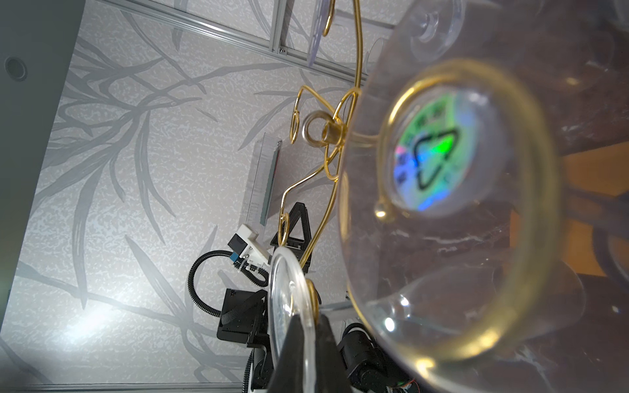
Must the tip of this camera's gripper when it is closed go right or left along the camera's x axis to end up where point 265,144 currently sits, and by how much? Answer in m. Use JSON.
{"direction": "left", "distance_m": 0.135}

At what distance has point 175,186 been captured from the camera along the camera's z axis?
0.678 metres

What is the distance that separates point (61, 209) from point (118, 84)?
0.365 meters

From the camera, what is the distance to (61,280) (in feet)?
1.961

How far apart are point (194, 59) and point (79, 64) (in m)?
0.307

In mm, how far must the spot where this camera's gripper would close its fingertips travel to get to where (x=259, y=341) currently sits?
325

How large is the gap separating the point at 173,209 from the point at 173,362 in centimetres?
42.3

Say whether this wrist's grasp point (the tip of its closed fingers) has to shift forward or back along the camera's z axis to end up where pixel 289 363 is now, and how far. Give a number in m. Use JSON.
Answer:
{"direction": "back", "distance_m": 0.027}

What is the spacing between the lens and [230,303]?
1.160 ft

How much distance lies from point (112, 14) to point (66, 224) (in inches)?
23.19

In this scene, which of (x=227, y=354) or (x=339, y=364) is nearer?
(x=339, y=364)

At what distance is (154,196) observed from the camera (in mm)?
662

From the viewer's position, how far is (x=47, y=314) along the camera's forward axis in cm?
58.7

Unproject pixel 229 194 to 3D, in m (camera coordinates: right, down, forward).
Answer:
(-0.250, -0.011, 0.716)

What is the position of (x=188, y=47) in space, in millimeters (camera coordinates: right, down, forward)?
(-376, -452, 708)

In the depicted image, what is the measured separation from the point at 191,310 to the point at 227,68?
730mm

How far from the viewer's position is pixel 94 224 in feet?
2.040

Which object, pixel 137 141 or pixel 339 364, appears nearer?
pixel 339 364

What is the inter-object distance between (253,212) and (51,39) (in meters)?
0.673

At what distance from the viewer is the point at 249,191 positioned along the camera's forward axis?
728mm

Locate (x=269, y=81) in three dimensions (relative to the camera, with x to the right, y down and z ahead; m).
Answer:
(-0.128, -0.379, 0.765)

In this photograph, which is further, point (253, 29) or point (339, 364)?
point (253, 29)

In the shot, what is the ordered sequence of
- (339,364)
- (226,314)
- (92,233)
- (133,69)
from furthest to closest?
(133,69) > (92,233) > (226,314) > (339,364)

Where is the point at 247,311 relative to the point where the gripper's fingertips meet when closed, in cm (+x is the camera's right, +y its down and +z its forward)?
(-9.4, 12.1, 26.1)

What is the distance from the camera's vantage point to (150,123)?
0.670 meters

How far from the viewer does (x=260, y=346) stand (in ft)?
1.191

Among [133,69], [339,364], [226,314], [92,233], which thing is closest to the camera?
[339,364]
